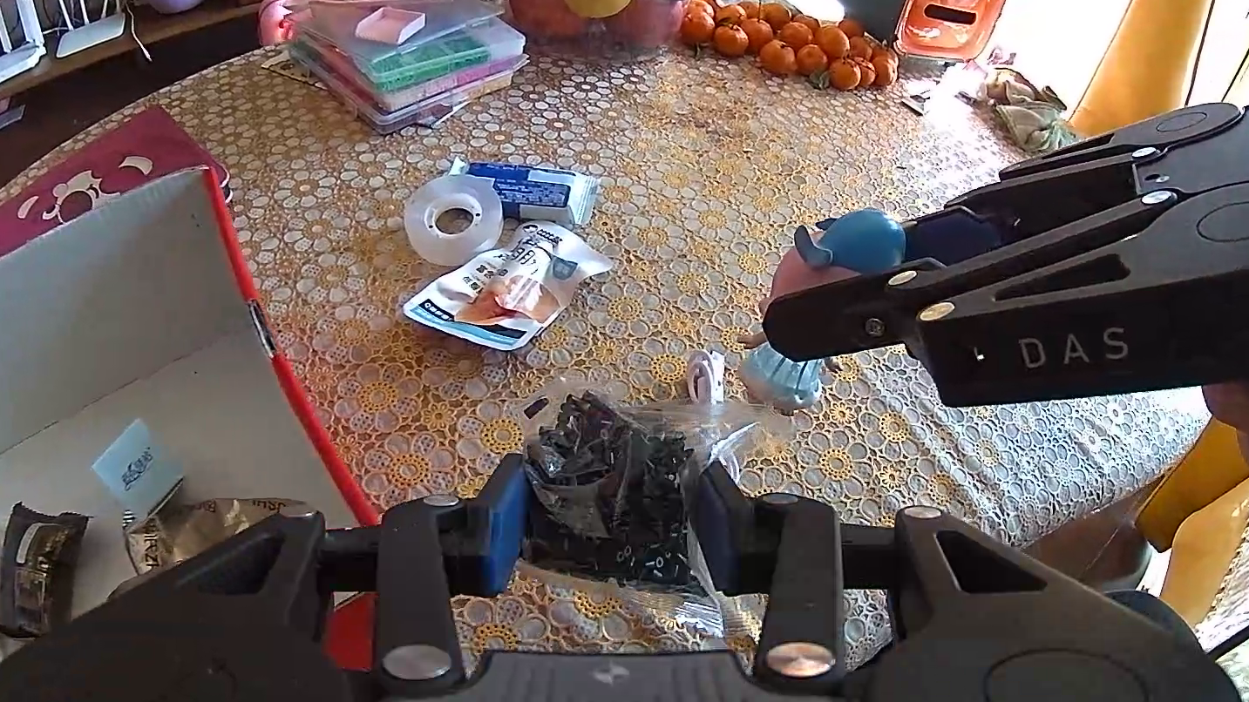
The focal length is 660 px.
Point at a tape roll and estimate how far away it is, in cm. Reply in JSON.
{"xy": [472, 195], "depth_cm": 39.0}
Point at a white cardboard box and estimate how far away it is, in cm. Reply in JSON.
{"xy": [128, 313], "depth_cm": 26.1}
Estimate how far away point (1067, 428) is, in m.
0.357
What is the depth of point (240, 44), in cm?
139.0
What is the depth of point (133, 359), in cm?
27.9
